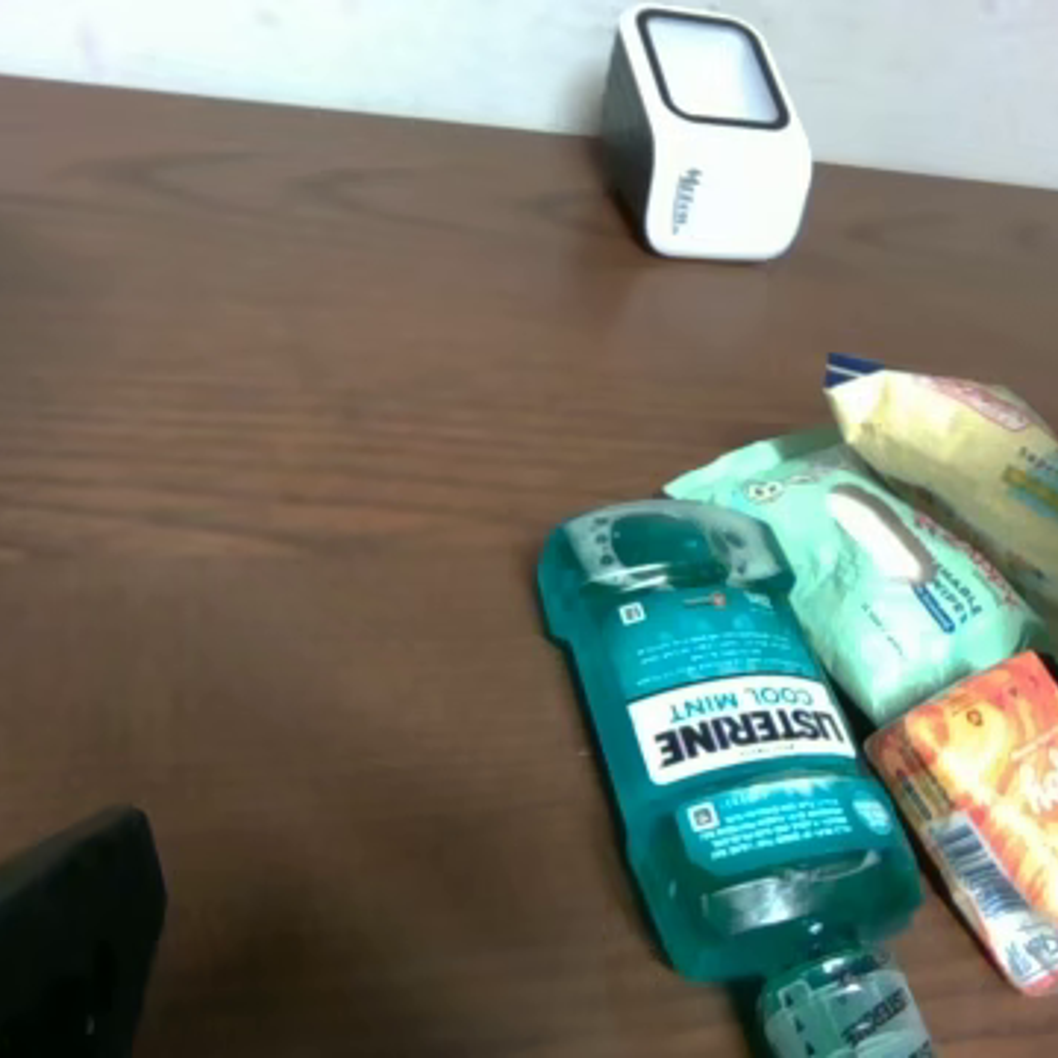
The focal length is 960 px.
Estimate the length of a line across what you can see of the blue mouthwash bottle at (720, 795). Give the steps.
True span ≈ 6.2 cm
Edge pixels: (623, 833), (854, 745)
Apparent span = √((854 - 623)² + (833 - 745)²) = 247 px
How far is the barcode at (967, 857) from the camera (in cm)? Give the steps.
True span ≈ 2.6 cm
Edge pixels: (944, 823), (1005, 913)
Apparent span = √((1005 - 944)² + (913 - 823)²) = 109 px
Distance from the camera = focal length · true span / apparent span = 960 · 2.6 / 109 = 22.9 cm
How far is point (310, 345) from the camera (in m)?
0.37
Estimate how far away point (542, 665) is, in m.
0.28
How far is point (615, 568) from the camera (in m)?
0.27
